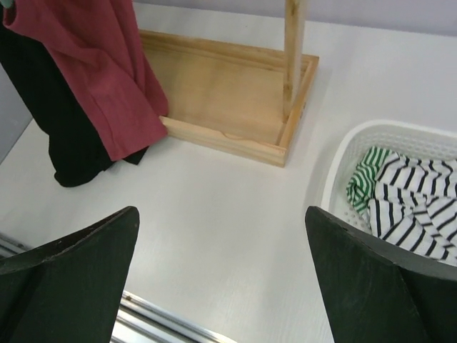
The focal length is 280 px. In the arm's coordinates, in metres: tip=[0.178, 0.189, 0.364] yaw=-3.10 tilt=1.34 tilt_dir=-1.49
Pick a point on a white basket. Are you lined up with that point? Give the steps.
White basket: pixel (415, 141)
Going straight down, the gripper lands at: (259, 281)
Offset right in the image ≈ 0.264 m
Offset up in the image ≈ 0.200 m
Image right, in the arm's axes = (cos(yaw), sin(yaw)) = (cos(-3.10), sin(-3.10)) = (-0.999, -0.042)
Image up, in the arm's axes = (-sin(yaw), cos(yaw)) = (0.042, -0.999)
Move = offset right × image right + offset up × image up = 0.264 × (-0.999, -0.042) + 0.200 × (0.042, -0.999) = (-0.255, -0.211) m
Target = tip + move = (0.178, 0.189) + (-0.255, -0.211) = (-0.077, -0.022) m
Distance to move = √((-0.255)² + (-0.211)²) = 0.331 m
Lined up (within 0.02 m)? 0.331 ≥ 0.02, so no
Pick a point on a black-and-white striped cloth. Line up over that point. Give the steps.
Black-and-white striped cloth: pixel (413, 206)
Going straight down, the gripper lands at: (259, 281)
Offset right in the image ≈ 0.242 m
Offset up in the image ≈ 0.098 m
Image right, in the arm's axes = (cos(yaw), sin(yaw)) = (cos(-3.10), sin(-3.10)) = (-0.999, -0.042)
Image up, in the arm's axes = (-sin(yaw), cos(yaw)) = (0.042, -0.999)
Move = offset right × image right + offset up × image up = 0.242 × (-0.999, -0.042) + 0.098 × (0.042, -0.999) = (-0.238, -0.108) m
Target = tip + move = (0.178, 0.189) + (-0.238, -0.108) = (-0.060, 0.081) m
Distance to move = √((-0.238)² + (-0.108)²) = 0.261 m
Already lined up (within 0.02 m)? 0.261 ≥ 0.02, so no
